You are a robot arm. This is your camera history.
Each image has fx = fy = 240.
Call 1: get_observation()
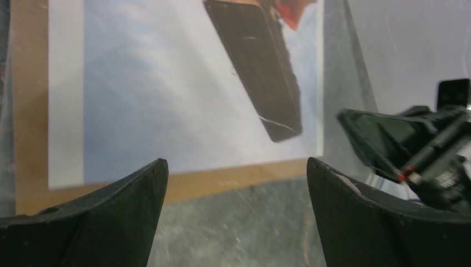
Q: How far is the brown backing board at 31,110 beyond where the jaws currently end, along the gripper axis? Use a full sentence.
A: Only counting the approach direction, the brown backing board at 31,110 is forward of the fingertip plane by 1.5cm.
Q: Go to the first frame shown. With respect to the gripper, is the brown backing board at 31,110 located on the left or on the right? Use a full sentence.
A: Horizontally, the brown backing board at 31,110 is offset from the gripper to the left.
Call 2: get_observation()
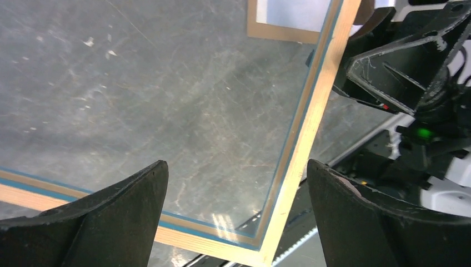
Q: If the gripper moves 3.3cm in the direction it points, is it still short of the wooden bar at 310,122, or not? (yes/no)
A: Yes
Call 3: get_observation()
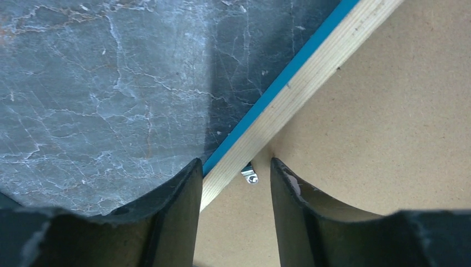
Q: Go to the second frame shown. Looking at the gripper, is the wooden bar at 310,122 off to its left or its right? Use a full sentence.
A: To grasp the wooden bar at 310,122, the jaws have to slide right.
